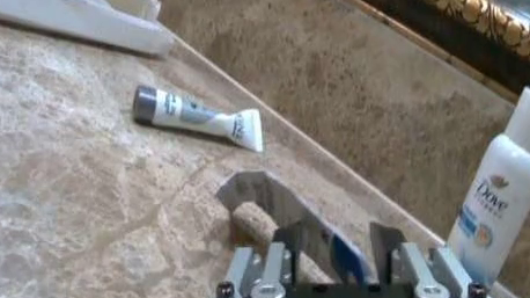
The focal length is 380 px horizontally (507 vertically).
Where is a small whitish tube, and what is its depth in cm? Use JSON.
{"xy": [197, 116], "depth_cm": 31.8}
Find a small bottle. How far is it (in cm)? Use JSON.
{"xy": [501, 188], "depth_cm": 25.2}
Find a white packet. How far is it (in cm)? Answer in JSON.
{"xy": [66, 2], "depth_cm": 34.7}
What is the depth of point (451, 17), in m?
0.35
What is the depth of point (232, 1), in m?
0.45
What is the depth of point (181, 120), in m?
0.31
